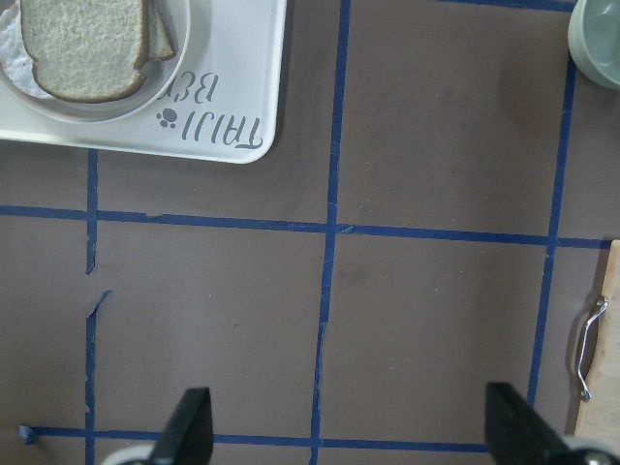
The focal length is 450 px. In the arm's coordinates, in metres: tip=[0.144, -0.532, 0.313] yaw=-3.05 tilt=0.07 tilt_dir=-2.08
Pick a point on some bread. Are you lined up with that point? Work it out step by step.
Bread: pixel (87, 46)
Going straight down, the gripper lands at: (313, 271)
Offset right in the picture: about -0.198 m
Offset up in the picture: about 0.218 m
Picture right, in the arm's axes = (cos(yaw), sin(yaw)) = (cos(-3.05), sin(-3.05)) = (-0.996, -0.091)
Picture up, in the arm's axes = (-sin(yaw), cos(yaw)) = (0.091, -0.996)
Move = offset right * picture right + offset up * picture up = -0.198 * (-0.996, -0.091) + 0.218 * (0.091, -0.996) = (0.217, -0.199) m
Goal = tip + move = (0.144, -0.532) + (0.217, -0.199) = (0.361, -0.731) m
Length of the move = sqrt(0.217^2 + (-0.199)^2) = 0.294 m
Lined up (within 0.02 m)? 0.294 >= 0.02, so no
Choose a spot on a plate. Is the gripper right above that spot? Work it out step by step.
Plate: pixel (160, 73)
Going straight down, the gripper lands at: (313, 271)
Offset right in the picture: about -0.144 m
Offset up in the picture: about 0.203 m
Picture right, in the arm's axes = (cos(yaw), sin(yaw)) = (cos(-3.05), sin(-3.05)) = (-0.996, -0.091)
Picture up, in the arm's axes = (-sin(yaw), cos(yaw)) = (0.091, -0.996)
Move = offset right * picture right + offset up * picture up = -0.144 * (-0.996, -0.091) + 0.203 * (0.091, -0.996) = (0.162, -0.189) m
Goal = tip + move = (0.144, -0.532) + (0.162, -0.189) = (0.306, -0.721) m
Length of the move = sqrt(0.162^2 + (-0.189)^2) = 0.249 m
Lined up (within 0.02 m)? 0.249 >= 0.02, so no
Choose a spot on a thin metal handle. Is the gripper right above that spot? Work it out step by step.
Thin metal handle: pixel (602, 305)
Going straight down, the gripper lands at: (313, 271)
Offset right in the picture: about 0.311 m
Offset up in the picture: about -0.047 m
Picture right, in the arm's axes = (cos(yaw), sin(yaw)) = (cos(-3.05), sin(-3.05)) = (-0.996, -0.091)
Picture up, in the arm's axes = (-sin(yaw), cos(yaw)) = (0.091, -0.996)
Move = offset right * picture right + offset up * picture up = 0.311 * (-0.996, -0.091) + (-0.047) * (0.091, -0.996) = (-0.314, 0.019) m
Goal = tip + move = (0.144, -0.532) + (-0.314, 0.019) = (-0.170, -0.513) m
Length of the move = sqrt((-0.314)^2 + 0.019^2) = 0.315 m
Lined up (within 0.02 m)? 0.315 >= 0.02, so no
